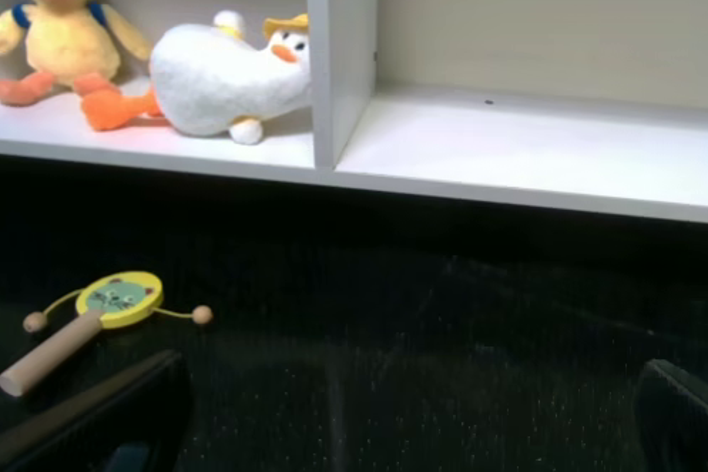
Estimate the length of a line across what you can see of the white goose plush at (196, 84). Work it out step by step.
Real size ≈ 7.5 cm
Opposite edges: (195, 135), (198, 26)
Size in pixels = √((198 - 195)² + (135 - 26)²) = 109 px
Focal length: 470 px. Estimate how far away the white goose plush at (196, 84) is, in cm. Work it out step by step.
Distance = focal length · real size / size in pixels = 470 · 7.5 / 109 = 32.3 cm
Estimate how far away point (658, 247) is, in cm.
41.7
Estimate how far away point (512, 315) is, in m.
0.334
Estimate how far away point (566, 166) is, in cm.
33.8
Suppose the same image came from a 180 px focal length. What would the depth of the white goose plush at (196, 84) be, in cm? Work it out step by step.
Distance = focal length · real size / size in pixels = 180 · 7.5 / 109 = 12.4 cm
